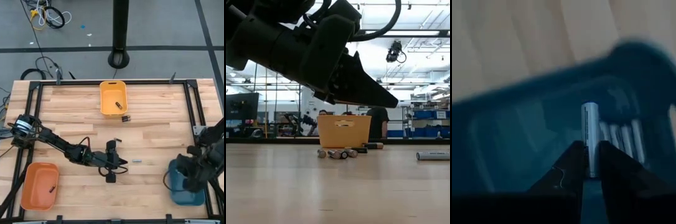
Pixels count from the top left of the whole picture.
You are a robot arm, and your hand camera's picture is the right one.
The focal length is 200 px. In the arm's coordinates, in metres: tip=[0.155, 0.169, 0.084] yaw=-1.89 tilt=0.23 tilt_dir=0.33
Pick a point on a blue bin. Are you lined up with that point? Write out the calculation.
Blue bin: pixel (526, 124)
Spot straight below the gripper: (591, 147)
Offset right in the picture ≈ -0.066 m
Offset up in the picture ≈ -0.009 m, ignoring height (the point only appears above the landing spot because of the viewpoint)
Picture right, in the arm's axes = (cos(yaw), sin(yaw)) = (cos(-1.89), sin(-1.89)) = (-0.314, -0.949)
Picture up, in the arm's axes = (-sin(yaw), cos(yaw)) = (0.949, -0.314)
Move = offset right × picture right + offset up × picture up = -0.066 × (-0.314, -0.949) + (-0.009) × (0.949, -0.314) = (0.012, 0.065) m
Target = tip + move = (0.155, 0.169) + (0.012, 0.065) = (0.167, 0.234) m
Distance to move = √(0.012² + 0.065²) = 0.066 m
Lined up (within 0.02 m)? 0.066 ≥ 0.02, so no
